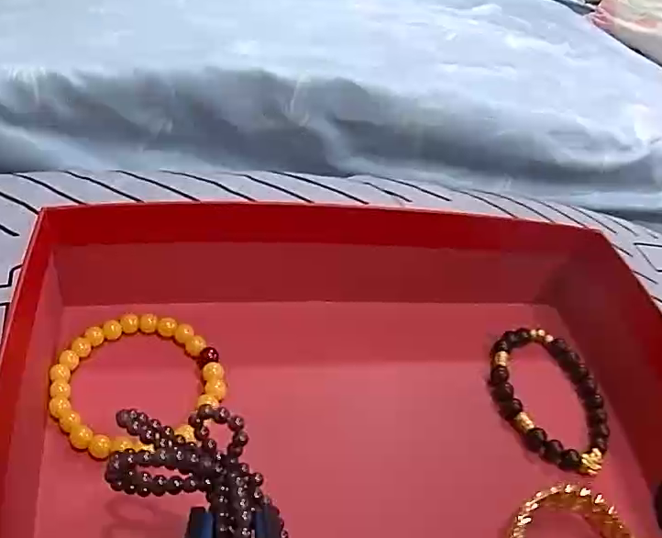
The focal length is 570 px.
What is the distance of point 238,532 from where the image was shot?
0.106 metres

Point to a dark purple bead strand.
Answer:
(182,464)

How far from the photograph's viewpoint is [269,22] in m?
0.449

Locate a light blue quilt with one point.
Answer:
(280, 63)

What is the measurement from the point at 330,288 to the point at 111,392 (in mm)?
97

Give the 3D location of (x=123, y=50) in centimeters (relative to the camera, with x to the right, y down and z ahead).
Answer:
(-13.6, -15.7, 35.5)

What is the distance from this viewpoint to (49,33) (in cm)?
37.7

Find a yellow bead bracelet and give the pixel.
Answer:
[133, 381]

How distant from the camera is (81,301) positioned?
0.672 ft

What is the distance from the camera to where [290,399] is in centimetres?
19.6

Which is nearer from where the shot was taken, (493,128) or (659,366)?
(659,366)

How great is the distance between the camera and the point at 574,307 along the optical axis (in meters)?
0.257

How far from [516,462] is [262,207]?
0.436 feet

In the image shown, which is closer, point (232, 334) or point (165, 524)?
point (165, 524)

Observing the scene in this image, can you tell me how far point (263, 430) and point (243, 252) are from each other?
6.8cm

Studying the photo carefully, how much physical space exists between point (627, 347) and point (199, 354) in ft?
0.593

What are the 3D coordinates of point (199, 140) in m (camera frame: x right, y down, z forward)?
(-0.085, -0.088, 0.365)

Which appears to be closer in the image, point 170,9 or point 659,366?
point 659,366

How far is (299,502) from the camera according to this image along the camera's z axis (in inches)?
6.54

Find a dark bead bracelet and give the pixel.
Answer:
[550,398]

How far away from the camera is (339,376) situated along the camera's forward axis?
209mm
